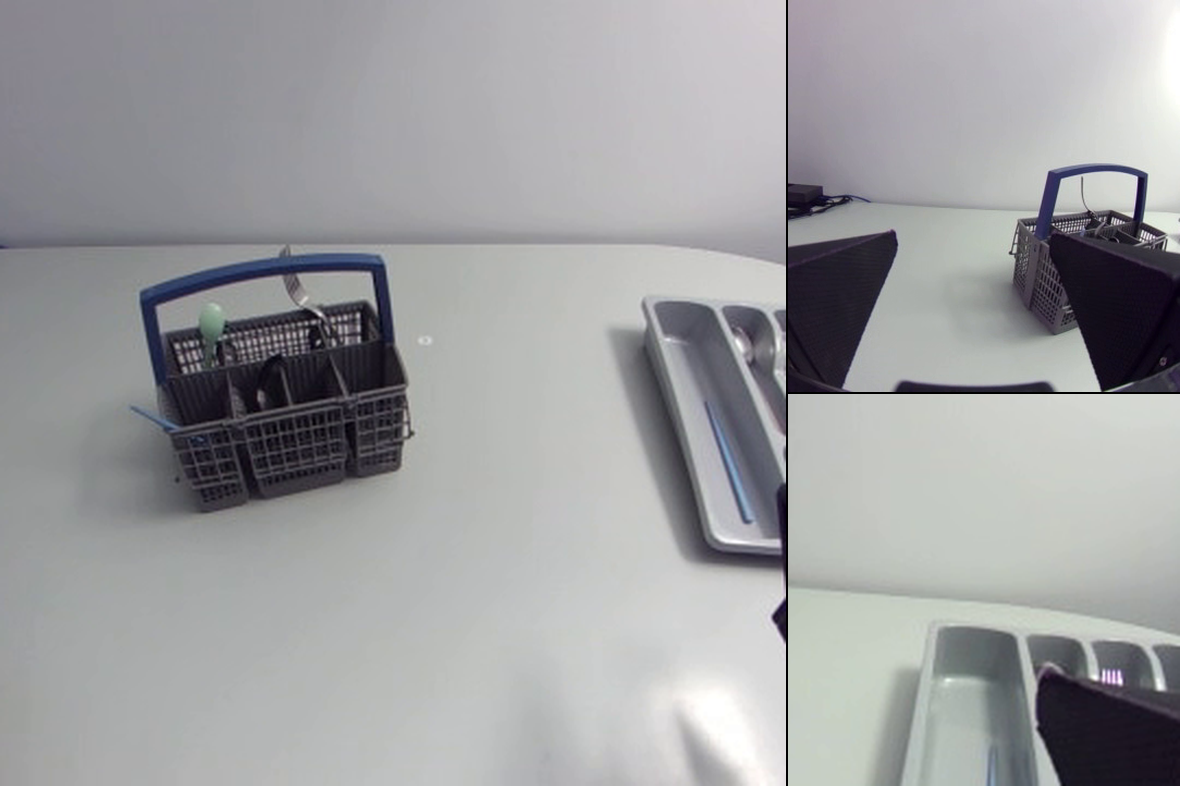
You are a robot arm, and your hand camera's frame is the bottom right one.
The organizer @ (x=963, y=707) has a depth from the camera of 20.2 in.
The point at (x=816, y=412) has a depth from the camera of 28.6 in.
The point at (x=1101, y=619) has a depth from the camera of 31.7 in.
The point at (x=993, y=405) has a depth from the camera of 30.0 in.
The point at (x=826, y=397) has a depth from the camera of 28.4 in.
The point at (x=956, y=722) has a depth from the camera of 19.0 in.
